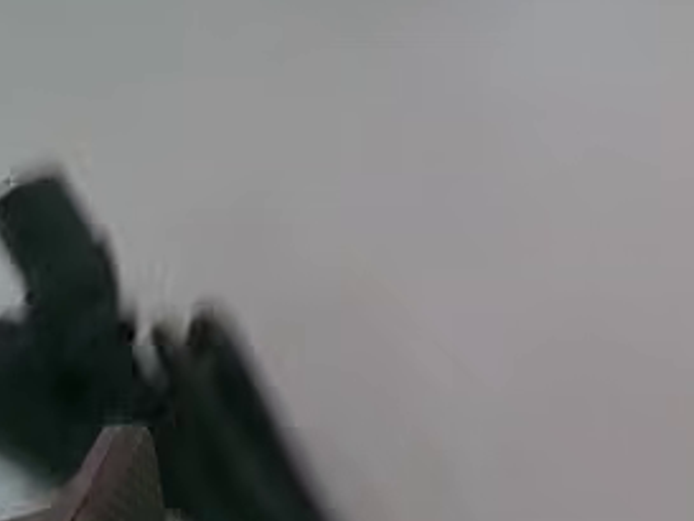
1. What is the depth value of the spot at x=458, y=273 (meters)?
Roughly 0.272 m from the viewpoint.
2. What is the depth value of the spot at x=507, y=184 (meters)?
Roughly 0.285 m from the viewpoint.
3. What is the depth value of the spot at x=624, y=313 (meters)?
Roughly 0.258 m from the viewpoint.
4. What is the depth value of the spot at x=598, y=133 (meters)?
Roughly 0.290 m from the viewpoint.
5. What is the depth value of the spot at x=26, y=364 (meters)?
Roughly 0.235 m from the viewpoint.
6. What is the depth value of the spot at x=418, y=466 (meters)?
Roughly 0.244 m from the viewpoint.
